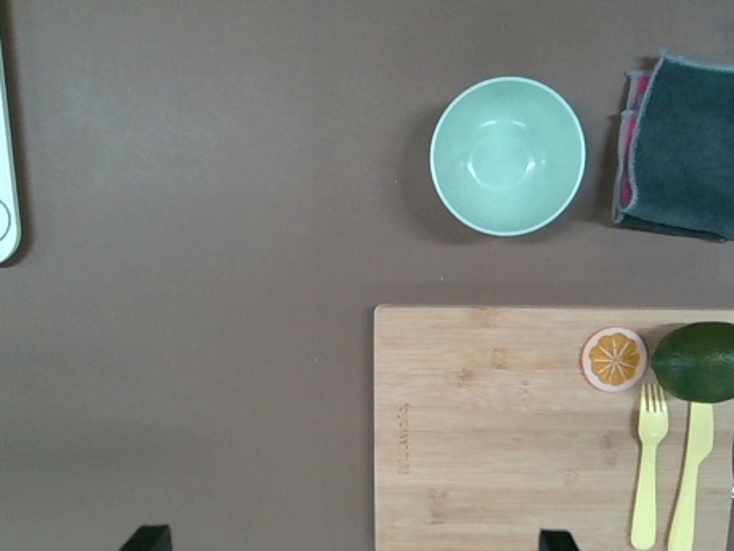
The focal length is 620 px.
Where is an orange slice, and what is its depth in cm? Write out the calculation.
Location: (614, 357)
Endpoints: (614, 326), (614, 391)
Size in pixels = 391 - 326 = 65 px
Physical size ≈ 5.7 cm
Distance = focal length * physical size / size in pixels = 620 * 5.7 / 65 = 54.4 cm
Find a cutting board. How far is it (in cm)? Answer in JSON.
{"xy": [500, 448], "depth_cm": 56.6}
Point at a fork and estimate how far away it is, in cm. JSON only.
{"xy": [652, 420], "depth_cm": 54.6}
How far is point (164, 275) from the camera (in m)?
0.560
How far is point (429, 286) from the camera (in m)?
0.555
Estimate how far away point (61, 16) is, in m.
0.525
